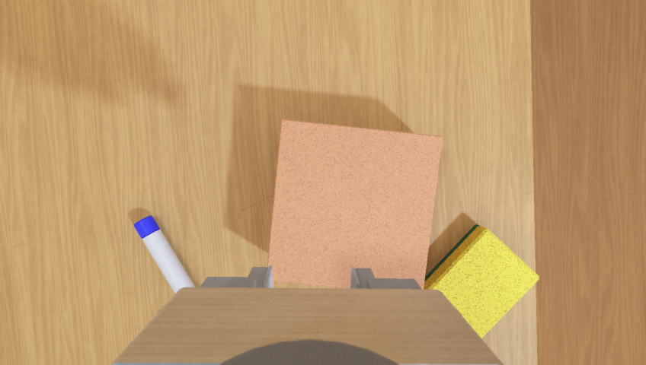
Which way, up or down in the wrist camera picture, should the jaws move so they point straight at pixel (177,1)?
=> up
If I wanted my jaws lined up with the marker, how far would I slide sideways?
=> left: 13.0 centimetres
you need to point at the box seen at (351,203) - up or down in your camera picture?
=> up
